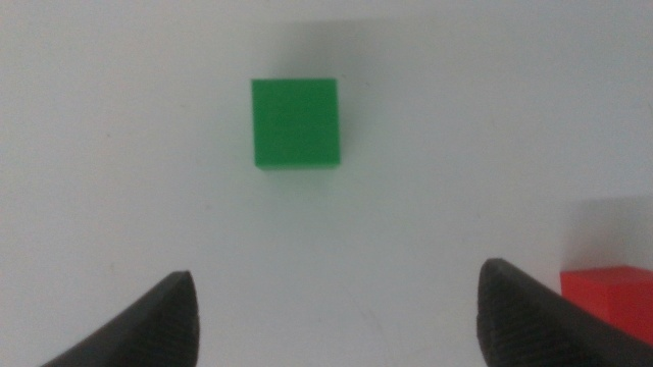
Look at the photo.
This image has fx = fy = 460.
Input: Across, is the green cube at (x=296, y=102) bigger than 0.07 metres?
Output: no
